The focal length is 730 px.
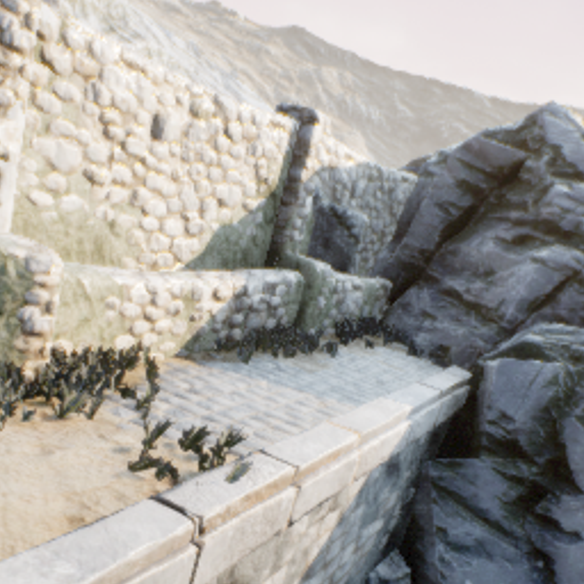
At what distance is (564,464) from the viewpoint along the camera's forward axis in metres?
9.87

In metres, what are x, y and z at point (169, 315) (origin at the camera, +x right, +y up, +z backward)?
(-1.33, -0.29, -7.96)

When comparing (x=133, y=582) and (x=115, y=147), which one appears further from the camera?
(x=115, y=147)

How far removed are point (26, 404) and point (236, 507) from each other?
2080 millimetres

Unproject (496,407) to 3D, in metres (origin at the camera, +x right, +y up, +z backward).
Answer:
(2.84, -1.64, -10.16)

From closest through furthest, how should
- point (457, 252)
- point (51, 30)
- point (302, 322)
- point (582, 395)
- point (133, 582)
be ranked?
point (133, 582) → point (51, 30) → point (582, 395) → point (302, 322) → point (457, 252)

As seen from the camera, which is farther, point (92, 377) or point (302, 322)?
point (302, 322)

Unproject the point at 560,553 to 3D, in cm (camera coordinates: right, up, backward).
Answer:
(355, -347, -932)

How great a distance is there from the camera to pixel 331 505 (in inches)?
263

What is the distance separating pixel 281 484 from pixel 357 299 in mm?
8044

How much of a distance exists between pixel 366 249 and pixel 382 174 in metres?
1.49

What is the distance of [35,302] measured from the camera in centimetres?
578

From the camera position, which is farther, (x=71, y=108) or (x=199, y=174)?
(x=199, y=174)

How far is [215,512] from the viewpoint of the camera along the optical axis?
173 inches

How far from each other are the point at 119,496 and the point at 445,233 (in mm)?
10914

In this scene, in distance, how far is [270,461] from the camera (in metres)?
5.48

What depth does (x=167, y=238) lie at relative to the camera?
904 cm

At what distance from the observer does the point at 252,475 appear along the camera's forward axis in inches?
201

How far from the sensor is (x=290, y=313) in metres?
10.7

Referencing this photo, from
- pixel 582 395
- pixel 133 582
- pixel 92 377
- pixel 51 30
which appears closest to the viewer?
pixel 133 582

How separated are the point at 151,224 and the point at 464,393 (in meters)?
5.27

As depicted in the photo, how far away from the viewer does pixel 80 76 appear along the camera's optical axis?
7.16 metres

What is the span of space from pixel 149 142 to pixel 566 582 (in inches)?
294
